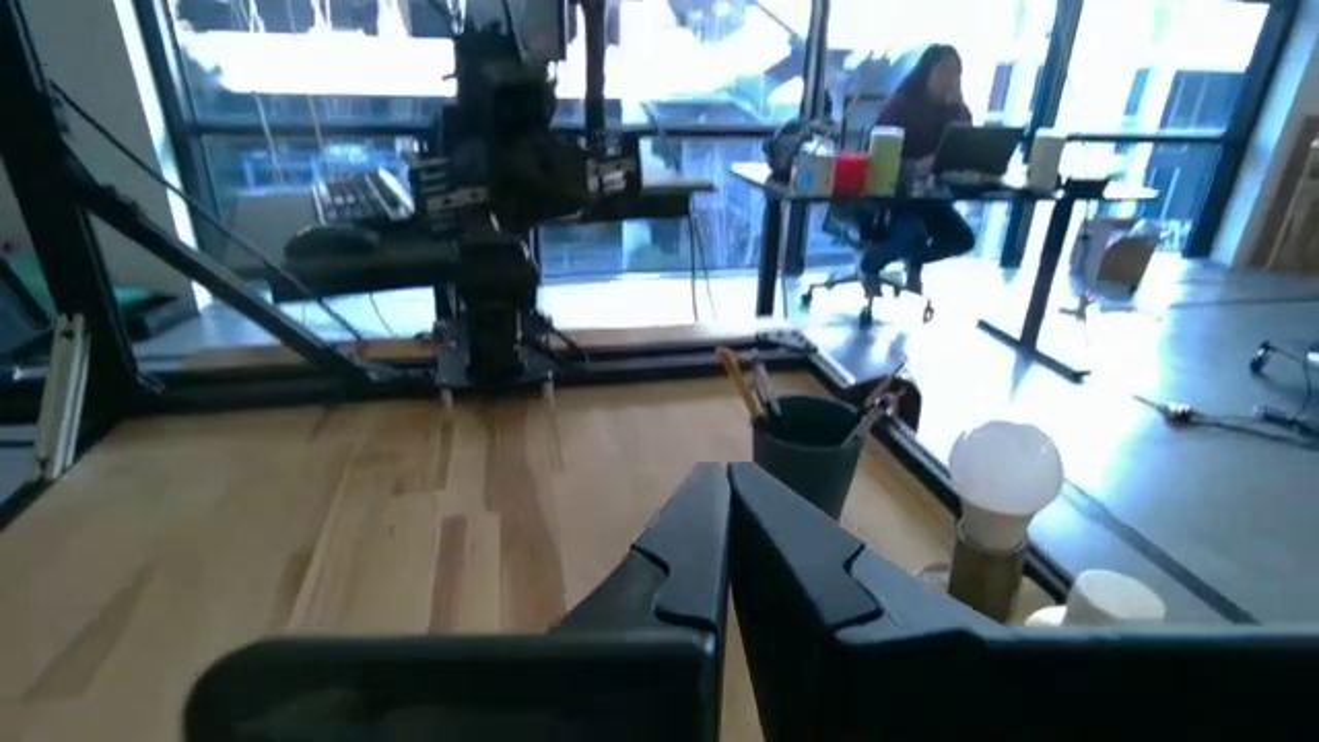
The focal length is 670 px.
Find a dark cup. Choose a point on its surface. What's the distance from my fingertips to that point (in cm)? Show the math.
Where the fingertips would meet: pixel (738, 484), depth ≈ 10.9 cm
Dark cup: pixel (798, 452), depth ≈ 43.4 cm
Forward = object depth - fingertip depth = 43.4 - 10.9 = 32.5 cm
Right of the fingertips ≈ 7.1 cm
Down from the fingertips ≈ 3.4 cm
Total distance = sqrt(forward^2 + right^2 + down^2) = sqrt(32.5^2 + 7.1^2 + 3.4^2) = 33.4 cm
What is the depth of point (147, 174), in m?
2.907
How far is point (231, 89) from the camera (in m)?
3.068
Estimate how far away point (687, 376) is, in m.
0.783
